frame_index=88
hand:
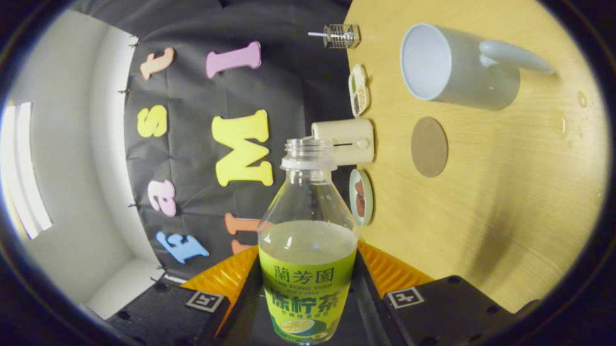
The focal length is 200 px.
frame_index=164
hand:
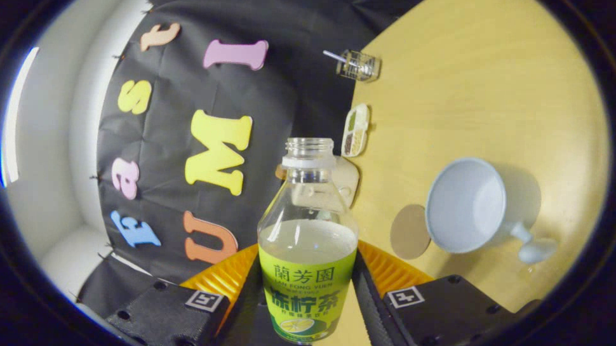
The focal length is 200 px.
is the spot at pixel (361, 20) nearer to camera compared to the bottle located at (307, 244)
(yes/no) No.
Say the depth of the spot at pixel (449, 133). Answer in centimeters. 21.1 centimeters.
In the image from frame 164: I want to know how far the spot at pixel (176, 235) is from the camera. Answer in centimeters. 86.9 centimeters.
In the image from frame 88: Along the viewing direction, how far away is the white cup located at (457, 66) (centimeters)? 9.4 centimeters.
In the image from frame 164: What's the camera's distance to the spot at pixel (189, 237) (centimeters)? 87.0 centimeters.
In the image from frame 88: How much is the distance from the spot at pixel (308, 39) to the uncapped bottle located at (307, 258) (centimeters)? 93.8 centimeters.
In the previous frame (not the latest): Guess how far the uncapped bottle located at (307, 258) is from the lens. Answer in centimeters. 9.5 centimeters.
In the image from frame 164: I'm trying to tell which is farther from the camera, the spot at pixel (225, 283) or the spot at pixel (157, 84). The spot at pixel (157, 84).
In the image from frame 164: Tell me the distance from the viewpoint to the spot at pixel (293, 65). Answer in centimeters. 70.4 centimeters.
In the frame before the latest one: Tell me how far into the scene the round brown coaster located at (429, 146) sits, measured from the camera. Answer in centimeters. 29.2 centimeters.
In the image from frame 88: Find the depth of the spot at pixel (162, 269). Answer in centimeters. 110.8 centimeters.
